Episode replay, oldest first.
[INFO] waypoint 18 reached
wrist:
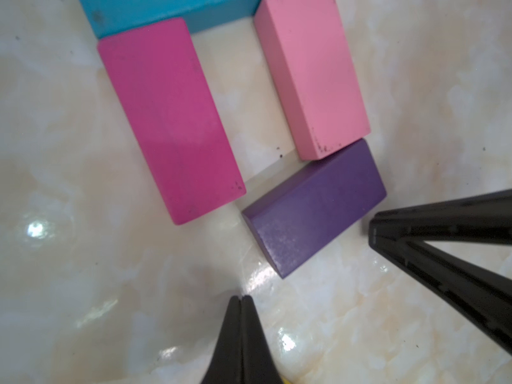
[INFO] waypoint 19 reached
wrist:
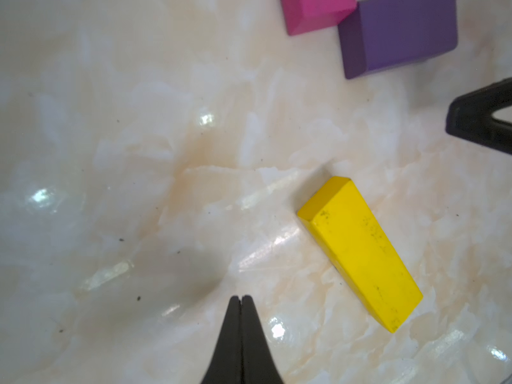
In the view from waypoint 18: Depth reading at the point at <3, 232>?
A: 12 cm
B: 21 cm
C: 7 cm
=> C: 7 cm
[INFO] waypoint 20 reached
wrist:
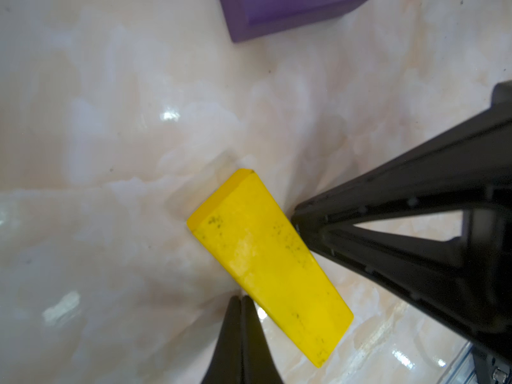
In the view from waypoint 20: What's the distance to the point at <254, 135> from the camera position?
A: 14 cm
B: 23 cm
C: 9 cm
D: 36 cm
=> C: 9 cm
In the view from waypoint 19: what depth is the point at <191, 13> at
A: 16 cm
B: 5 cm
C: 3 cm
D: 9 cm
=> D: 9 cm
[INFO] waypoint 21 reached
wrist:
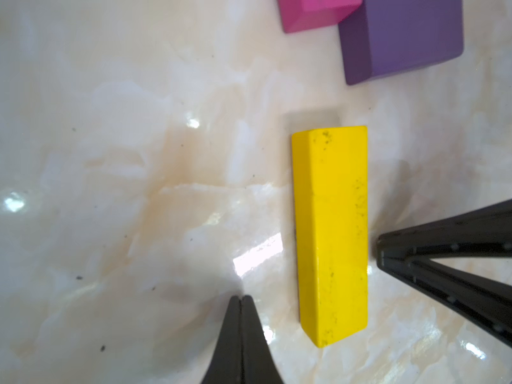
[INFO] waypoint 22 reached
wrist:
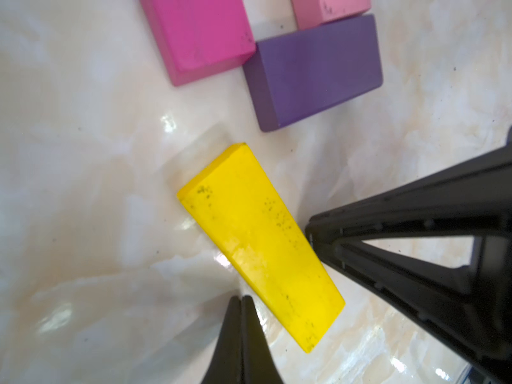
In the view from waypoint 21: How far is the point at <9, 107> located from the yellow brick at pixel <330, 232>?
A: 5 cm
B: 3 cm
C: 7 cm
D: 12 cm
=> D: 12 cm
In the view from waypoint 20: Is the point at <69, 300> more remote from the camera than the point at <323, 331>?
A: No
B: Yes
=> A: No
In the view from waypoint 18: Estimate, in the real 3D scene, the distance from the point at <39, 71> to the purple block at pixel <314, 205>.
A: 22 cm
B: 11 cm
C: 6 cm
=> B: 11 cm
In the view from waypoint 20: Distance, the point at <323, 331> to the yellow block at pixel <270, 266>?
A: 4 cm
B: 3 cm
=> A: 4 cm
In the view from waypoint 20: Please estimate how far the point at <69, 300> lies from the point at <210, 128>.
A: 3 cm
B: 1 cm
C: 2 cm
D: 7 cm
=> D: 7 cm
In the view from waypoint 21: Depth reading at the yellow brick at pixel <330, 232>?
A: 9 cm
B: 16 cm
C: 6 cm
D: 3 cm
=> A: 9 cm
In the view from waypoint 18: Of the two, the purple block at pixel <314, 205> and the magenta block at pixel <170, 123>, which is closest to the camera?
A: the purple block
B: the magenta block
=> B: the magenta block
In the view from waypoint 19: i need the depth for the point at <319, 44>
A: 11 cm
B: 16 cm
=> A: 11 cm
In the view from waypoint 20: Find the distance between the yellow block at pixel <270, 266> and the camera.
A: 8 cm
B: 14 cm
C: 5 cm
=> A: 8 cm
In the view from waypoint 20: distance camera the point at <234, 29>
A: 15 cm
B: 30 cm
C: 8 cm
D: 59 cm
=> C: 8 cm
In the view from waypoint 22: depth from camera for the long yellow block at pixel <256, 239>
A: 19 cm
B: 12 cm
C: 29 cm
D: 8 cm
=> D: 8 cm
